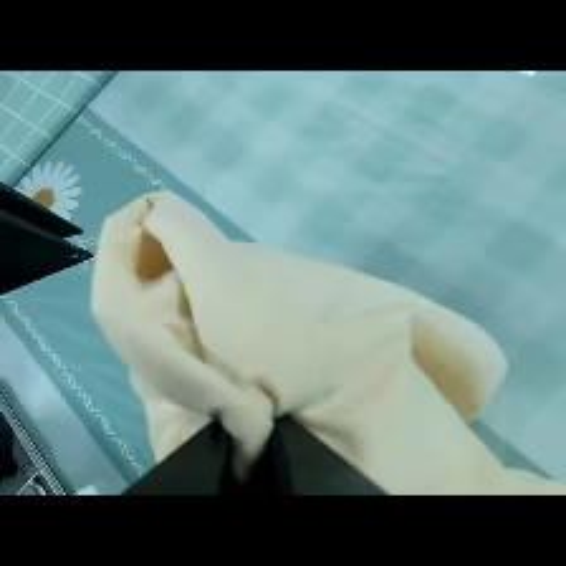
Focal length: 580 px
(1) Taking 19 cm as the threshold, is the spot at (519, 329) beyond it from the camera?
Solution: yep
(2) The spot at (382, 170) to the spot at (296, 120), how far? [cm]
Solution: about 12.2 cm
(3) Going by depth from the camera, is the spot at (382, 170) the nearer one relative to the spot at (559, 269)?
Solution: nope
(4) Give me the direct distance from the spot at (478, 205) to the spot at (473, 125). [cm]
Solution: about 8.4 cm
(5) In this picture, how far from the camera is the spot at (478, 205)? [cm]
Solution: about 50.8 cm
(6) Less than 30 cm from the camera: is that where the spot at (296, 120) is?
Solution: nope
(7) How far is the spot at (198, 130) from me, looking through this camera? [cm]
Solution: about 67.7 cm
